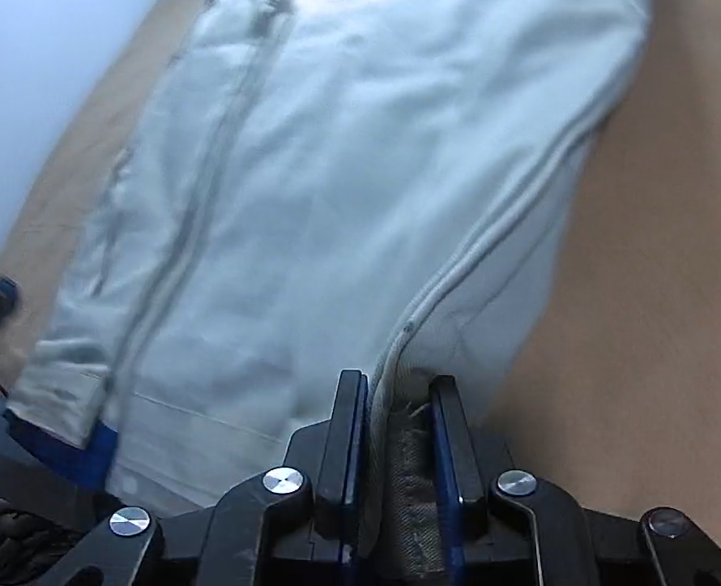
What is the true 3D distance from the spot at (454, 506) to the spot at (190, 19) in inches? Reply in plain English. Roughly 28.6 inches in a straight line.
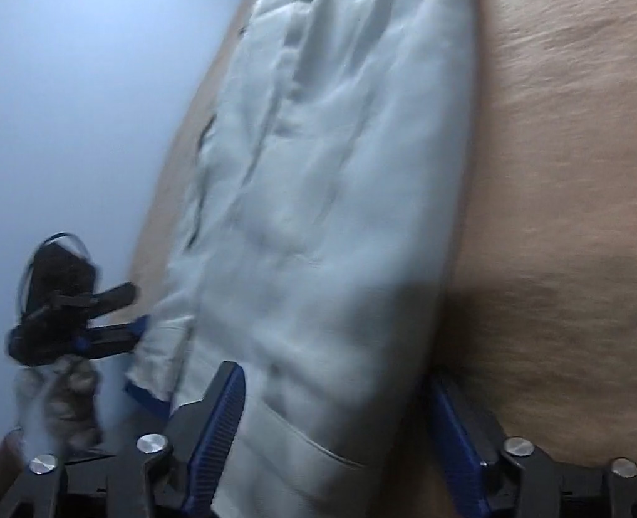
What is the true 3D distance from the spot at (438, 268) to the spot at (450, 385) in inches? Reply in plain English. Roughly 1.4 inches in a straight line.
